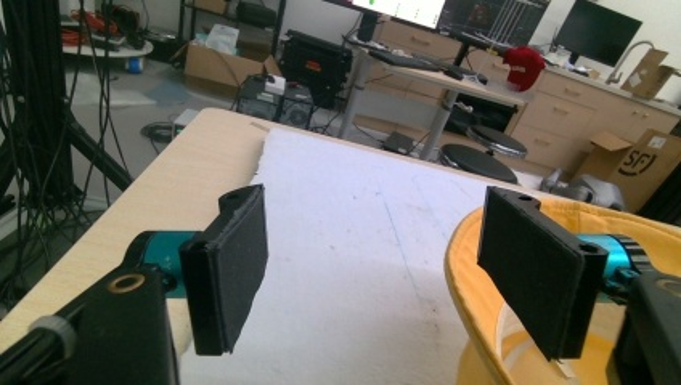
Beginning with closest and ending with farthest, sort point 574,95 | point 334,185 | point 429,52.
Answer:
point 334,185 → point 429,52 → point 574,95

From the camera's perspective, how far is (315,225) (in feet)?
0.953

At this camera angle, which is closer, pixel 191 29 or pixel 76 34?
pixel 76 34

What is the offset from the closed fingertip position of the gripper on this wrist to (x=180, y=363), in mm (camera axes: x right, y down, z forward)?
(-85, 73, 49)

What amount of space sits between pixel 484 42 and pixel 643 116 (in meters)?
2.140

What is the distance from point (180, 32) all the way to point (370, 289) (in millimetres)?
3113

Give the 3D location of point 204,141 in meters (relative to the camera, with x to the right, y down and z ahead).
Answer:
(-0.156, -0.058, 0.401)

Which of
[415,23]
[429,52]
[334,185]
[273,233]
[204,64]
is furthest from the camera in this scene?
[429,52]

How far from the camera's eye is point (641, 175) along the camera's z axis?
2.756 meters

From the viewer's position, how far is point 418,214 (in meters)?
0.360

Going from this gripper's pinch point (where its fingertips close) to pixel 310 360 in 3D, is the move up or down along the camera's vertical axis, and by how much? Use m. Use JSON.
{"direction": "down", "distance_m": 0.081}

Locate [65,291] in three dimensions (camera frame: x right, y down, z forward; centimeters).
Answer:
(-15.3, 5.5, 19.2)

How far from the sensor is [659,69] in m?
2.768

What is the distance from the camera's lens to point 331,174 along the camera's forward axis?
380mm

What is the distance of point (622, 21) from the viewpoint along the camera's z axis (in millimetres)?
2986

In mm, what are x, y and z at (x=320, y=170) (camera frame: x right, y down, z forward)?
(-22, -23, 380)

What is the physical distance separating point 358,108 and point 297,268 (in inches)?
73.92

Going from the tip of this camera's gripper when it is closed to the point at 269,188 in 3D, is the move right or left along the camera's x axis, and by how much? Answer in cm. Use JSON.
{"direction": "left", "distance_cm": 7.5}

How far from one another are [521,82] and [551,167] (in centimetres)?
181.5

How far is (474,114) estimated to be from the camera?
2.944 metres

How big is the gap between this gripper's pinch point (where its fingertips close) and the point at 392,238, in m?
0.199

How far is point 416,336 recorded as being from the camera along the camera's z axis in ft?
0.715

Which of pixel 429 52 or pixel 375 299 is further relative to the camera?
pixel 429 52

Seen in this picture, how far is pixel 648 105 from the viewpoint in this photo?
114.67 inches

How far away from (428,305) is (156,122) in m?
2.018

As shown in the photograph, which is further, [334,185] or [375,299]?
[334,185]

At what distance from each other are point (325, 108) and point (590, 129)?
230.0 centimetres
